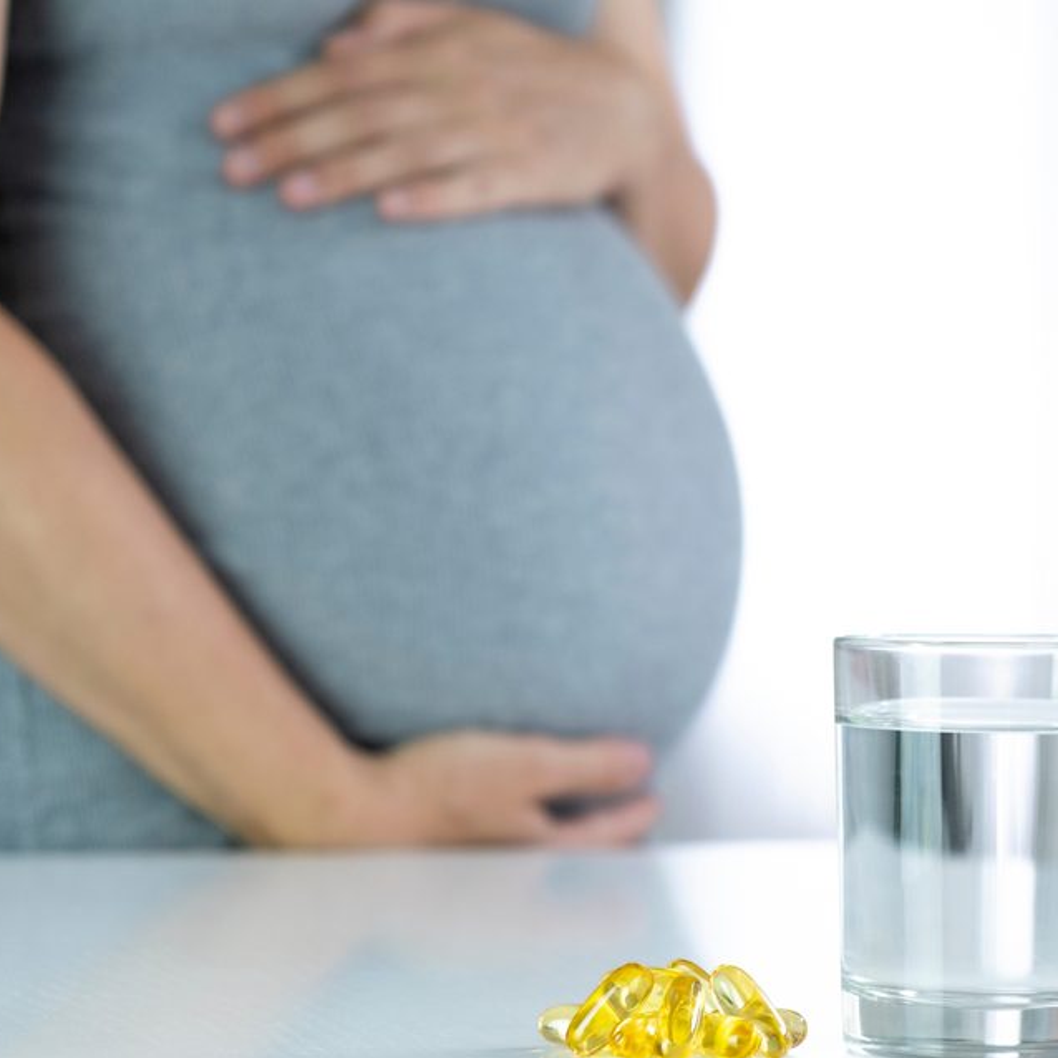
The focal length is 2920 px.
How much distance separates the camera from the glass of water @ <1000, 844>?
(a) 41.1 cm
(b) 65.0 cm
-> b
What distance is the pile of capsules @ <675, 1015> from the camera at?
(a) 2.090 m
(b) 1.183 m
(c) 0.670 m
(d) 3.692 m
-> c
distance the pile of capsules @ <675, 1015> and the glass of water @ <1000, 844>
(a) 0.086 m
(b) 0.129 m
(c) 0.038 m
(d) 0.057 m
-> a
